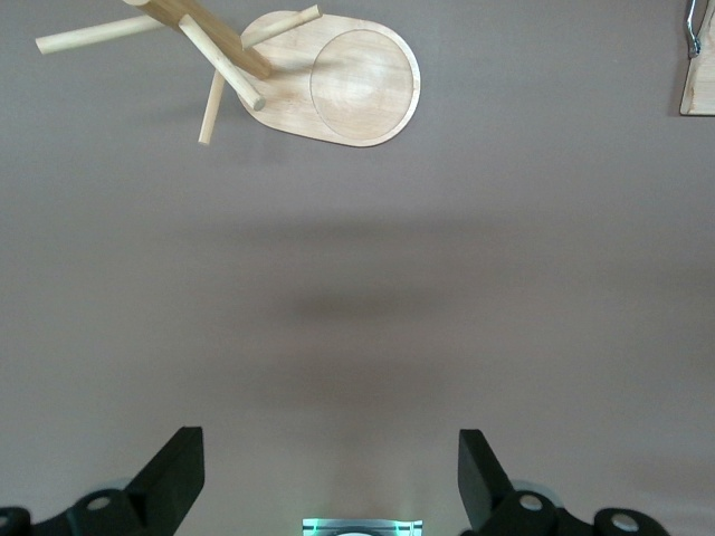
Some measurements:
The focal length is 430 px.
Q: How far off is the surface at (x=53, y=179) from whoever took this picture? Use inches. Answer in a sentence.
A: The z-distance from the camera to the surface at (x=53, y=179) is 21.0 inches.
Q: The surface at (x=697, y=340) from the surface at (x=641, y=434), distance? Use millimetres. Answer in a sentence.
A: Taking depth into account, the surface at (x=697, y=340) and the surface at (x=641, y=434) are 164 millimetres apart.
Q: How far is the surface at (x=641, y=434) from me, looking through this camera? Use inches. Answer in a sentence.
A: Looking through the camera, the surface at (x=641, y=434) is about 25.4 inches away.
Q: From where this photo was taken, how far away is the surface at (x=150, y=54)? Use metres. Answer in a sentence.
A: From the viewpoint of this photo, the surface at (x=150, y=54) is 0.492 metres away.
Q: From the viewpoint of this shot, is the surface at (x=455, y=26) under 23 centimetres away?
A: No
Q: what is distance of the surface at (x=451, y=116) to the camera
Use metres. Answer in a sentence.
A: The surface at (x=451, y=116) lies at roughly 0.511 metres from the camera.
